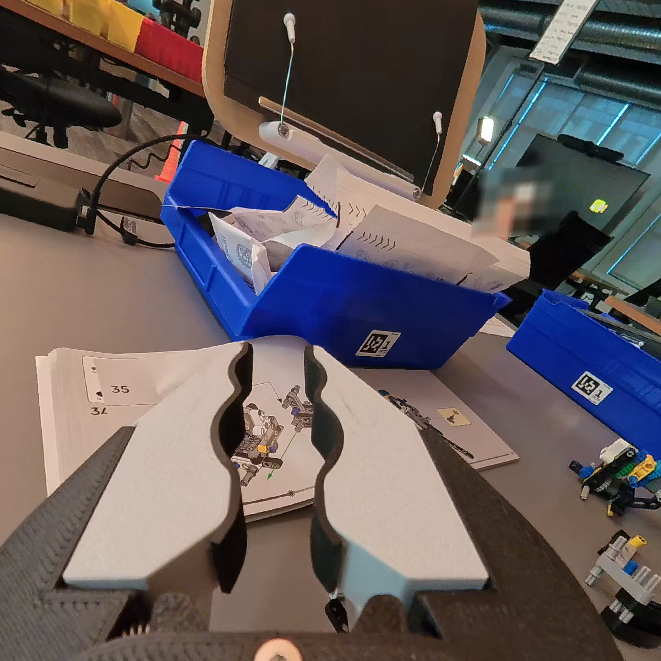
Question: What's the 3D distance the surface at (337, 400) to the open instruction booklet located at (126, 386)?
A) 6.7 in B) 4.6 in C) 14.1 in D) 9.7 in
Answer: A

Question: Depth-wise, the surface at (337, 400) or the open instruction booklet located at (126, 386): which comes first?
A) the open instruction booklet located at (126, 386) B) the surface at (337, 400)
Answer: B

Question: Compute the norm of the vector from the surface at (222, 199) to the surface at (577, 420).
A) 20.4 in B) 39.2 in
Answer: A

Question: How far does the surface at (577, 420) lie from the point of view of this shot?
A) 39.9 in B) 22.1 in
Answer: B

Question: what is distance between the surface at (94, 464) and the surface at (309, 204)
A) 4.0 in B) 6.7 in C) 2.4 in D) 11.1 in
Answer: D

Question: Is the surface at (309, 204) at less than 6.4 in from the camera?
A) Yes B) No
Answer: B

